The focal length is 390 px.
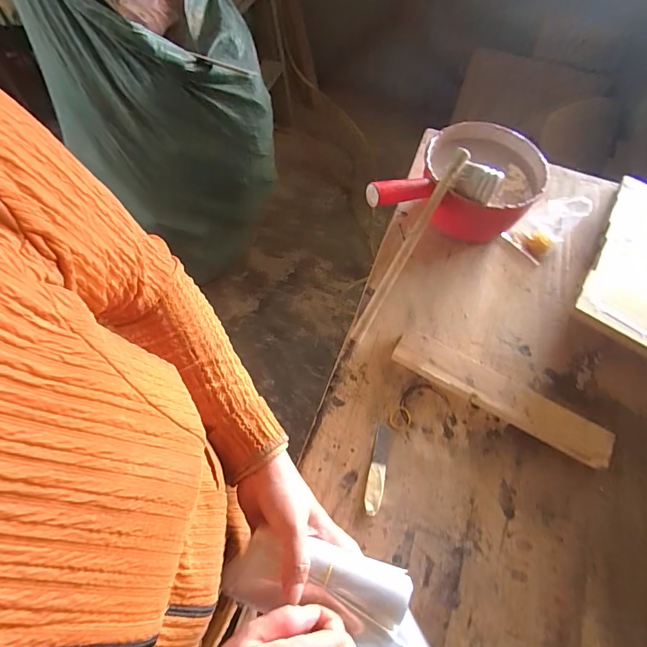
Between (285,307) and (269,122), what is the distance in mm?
654

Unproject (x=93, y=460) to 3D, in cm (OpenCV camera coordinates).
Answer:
(-9.6, 5.8, 16.7)

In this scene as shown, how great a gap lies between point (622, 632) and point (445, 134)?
27.44 inches

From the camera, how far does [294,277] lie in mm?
1608

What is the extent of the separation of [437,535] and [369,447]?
12.6 centimetres

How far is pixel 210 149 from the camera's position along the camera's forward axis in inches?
43.03

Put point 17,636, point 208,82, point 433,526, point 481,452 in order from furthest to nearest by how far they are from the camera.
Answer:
point 208,82 > point 481,452 > point 433,526 > point 17,636

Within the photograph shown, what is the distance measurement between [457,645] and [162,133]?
1.185 m

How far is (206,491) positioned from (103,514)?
0.148 m

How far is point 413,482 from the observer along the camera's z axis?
0.472m

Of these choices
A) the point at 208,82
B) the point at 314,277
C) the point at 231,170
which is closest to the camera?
the point at 208,82

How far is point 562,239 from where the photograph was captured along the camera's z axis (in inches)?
25.62

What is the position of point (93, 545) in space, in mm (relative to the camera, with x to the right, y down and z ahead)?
(-96, 93, 166)

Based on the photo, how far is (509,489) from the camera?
46.7 centimetres

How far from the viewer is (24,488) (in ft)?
0.483

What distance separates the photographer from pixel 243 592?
1.054ft

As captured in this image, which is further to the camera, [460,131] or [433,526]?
[460,131]

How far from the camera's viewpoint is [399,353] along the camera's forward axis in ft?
1.749

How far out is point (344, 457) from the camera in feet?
1.591

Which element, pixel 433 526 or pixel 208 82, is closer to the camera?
pixel 433 526

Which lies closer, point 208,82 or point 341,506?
point 341,506

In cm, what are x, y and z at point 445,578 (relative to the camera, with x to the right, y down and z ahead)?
(13.6, 28.6, 42.0)
